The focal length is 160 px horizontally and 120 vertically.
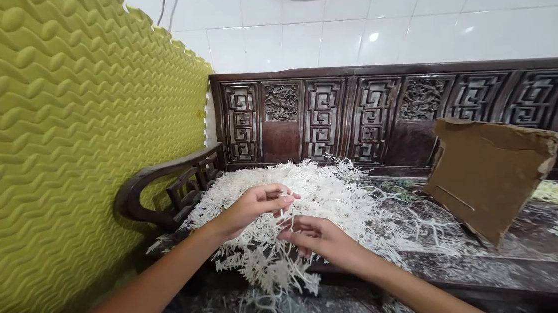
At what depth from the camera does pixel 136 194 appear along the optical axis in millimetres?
342

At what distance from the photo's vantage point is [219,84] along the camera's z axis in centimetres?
67.4

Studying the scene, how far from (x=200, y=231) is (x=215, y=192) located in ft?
1.55

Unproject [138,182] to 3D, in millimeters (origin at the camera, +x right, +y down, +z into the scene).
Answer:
(-320, 80, 342)

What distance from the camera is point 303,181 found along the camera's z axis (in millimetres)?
618

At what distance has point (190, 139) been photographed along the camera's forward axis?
0.69m

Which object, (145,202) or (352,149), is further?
(352,149)

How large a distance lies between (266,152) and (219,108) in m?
0.36

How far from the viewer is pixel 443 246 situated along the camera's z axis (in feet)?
1.46

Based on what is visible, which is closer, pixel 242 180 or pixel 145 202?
pixel 145 202

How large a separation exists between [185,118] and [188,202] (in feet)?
1.35

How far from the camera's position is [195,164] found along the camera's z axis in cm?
57.7

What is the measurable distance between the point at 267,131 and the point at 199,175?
0.39 metres

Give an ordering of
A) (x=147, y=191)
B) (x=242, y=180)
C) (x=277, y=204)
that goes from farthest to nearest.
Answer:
(x=242, y=180) → (x=147, y=191) → (x=277, y=204)

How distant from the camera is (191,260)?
0.659 feet

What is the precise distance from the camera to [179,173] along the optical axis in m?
0.63

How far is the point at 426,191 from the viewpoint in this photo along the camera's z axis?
2.245 feet

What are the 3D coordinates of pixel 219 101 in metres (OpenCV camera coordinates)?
(-0.278, -0.342, 0.701)

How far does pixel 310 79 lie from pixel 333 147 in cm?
41.2

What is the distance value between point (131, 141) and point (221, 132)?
1.481ft

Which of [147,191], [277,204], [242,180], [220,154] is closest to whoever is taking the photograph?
[277,204]

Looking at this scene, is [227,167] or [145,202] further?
[227,167]

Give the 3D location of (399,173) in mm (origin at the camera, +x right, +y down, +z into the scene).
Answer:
(599, 111, 822)
